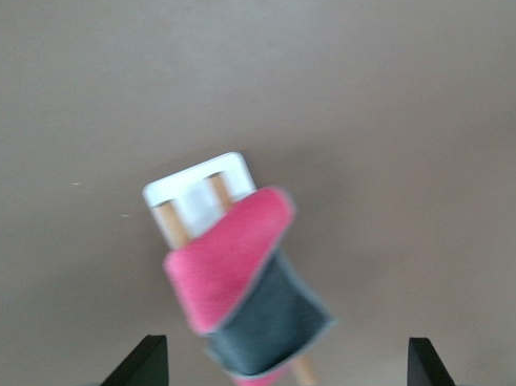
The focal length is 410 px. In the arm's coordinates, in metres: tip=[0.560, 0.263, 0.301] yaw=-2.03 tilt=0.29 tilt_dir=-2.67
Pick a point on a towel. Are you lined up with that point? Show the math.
Towel: pixel (239, 271)
Spot straight below the gripper: (249, 206)
Offset right in the image ≈ -0.014 m
Offset up in the image ≈ -0.048 m
Image right, in the arm's axes = (cos(yaw), sin(yaw)) = (cos(-2.03), sin(-2.03)) = (-0.443, -0.896)
Image up, in the arm's axes = (-sin(yaw), cos(yaw)) = (0.896, -0.443)
Move = offset right × image right + offset up × image up = -0.014 × (-0.443, -0.896) + (-0.048) × (0.896, -0.443) = (-0.037, 0.034) m
Target = tip + move = (0.560, 0.263) + (-0.037, 0.034) = (0.523, 0.297) m
Length of the move = √((-0.037)² + 0.034²) = 0.050 m
Lined up (within 0.02 m)? 0.050 ≥ 0.02, so no
